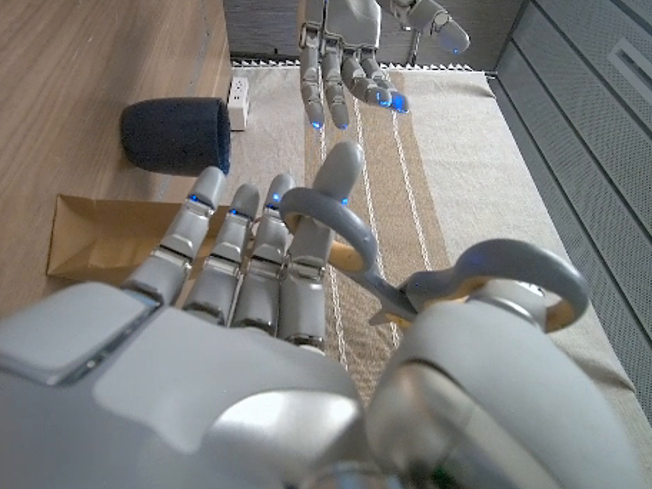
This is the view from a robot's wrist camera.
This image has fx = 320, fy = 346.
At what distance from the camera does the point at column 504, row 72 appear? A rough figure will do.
2.2 metres
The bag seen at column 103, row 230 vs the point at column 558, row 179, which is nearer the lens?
The bag seen at column 103, row 230
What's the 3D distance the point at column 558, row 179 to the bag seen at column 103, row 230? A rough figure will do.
2.0 metres
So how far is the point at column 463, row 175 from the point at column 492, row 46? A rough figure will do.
1.7 metres
